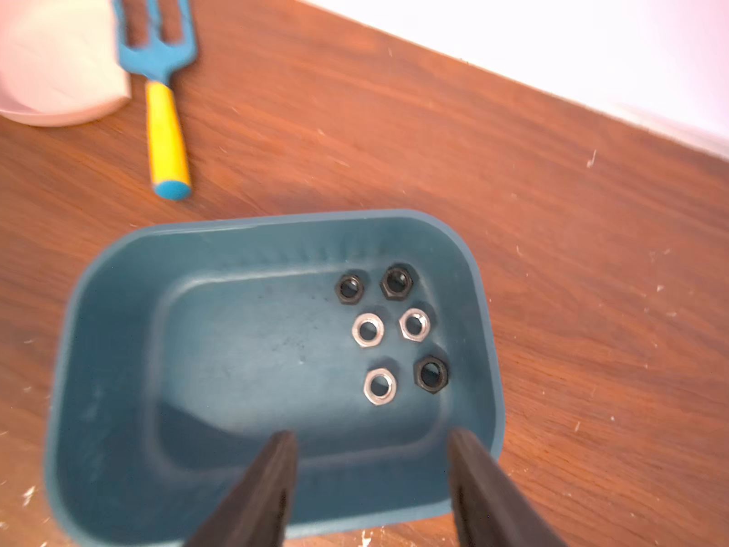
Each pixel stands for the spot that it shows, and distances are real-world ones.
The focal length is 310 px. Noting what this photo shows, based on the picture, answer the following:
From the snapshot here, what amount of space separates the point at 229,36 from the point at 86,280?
0.293 metres

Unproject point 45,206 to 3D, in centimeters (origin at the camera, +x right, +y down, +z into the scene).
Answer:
(-28.1, -5.5, 26.6)

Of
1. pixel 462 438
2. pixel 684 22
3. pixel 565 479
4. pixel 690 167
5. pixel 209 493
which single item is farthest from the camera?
pixel 690 167

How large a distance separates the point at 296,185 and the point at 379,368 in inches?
6.81

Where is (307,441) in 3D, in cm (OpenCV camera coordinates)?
(-4.1, 11.5, 22.4)

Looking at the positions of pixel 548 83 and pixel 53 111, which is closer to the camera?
pixel 53 111

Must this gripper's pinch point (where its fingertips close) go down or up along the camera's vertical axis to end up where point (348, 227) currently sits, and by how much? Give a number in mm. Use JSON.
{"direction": "up", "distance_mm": 81}

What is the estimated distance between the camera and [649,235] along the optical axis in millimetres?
300

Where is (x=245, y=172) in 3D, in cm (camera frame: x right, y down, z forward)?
(-11.3, -9.0, 28.9)

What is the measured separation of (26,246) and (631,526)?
0.518 m

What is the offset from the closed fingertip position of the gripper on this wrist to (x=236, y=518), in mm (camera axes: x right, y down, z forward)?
(-29, -7, -36)

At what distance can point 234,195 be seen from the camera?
0.922ft

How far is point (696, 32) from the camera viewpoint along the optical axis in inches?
10.76

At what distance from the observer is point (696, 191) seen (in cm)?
32.2

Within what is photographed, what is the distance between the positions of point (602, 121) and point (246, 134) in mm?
381

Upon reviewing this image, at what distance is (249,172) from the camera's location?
29.0cm

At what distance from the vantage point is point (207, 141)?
296mm

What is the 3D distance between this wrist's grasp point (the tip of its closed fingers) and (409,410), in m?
0.150

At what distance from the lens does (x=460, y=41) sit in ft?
1.107

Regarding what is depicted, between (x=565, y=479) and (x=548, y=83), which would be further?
(x=548, y=83)

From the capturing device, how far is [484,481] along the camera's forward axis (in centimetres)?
7.1

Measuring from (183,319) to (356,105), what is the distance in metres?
0.254

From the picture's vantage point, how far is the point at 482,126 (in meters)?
0.327

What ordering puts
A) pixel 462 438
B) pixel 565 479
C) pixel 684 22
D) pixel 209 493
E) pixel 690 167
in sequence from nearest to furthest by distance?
pixel 462 438, pixel 209 493, pixel 565 479, pixel 684 22, pixel 690 167

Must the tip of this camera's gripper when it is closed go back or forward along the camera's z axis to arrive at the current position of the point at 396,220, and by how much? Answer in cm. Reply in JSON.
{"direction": "forward", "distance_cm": 11.4}

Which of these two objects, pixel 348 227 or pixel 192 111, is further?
pixel 192 111
